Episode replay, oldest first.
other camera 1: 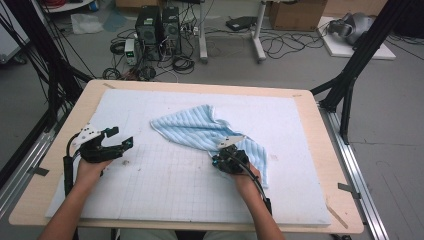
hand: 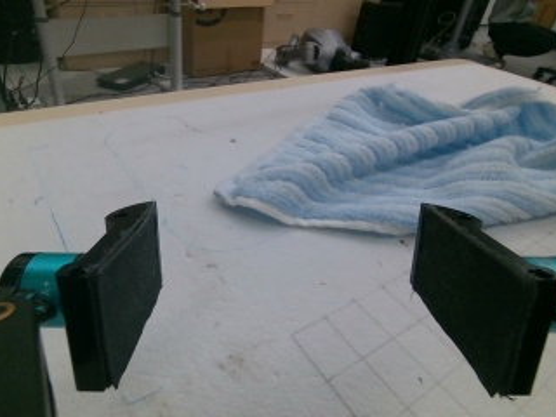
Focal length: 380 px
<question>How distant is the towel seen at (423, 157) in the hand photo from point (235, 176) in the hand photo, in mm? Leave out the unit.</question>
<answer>148</answer>
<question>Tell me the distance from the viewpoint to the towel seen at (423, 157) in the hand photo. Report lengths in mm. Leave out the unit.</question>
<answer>301</answer>
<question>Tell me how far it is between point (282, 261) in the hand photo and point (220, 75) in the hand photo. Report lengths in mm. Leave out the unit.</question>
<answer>2368</answer>
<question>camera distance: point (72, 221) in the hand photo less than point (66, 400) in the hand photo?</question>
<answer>Nope.</answer>
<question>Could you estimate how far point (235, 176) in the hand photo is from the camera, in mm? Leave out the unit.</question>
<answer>264</answer>
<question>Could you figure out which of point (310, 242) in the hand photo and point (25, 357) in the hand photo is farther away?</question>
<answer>point (310, 242) in the hand photo</answer>
